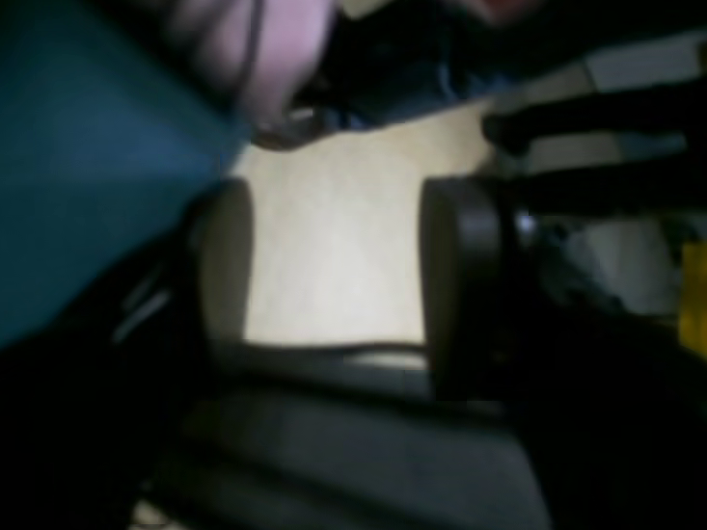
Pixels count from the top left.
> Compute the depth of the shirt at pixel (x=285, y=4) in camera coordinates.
~109 millimeters
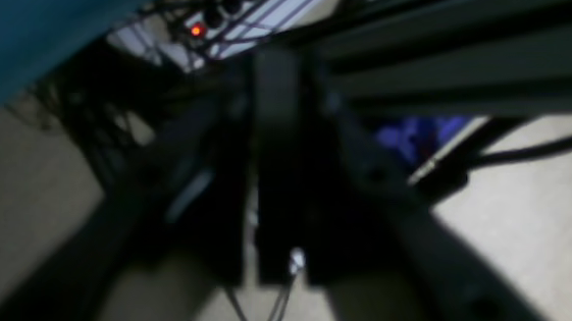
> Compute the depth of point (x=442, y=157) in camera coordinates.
~340 millimeters
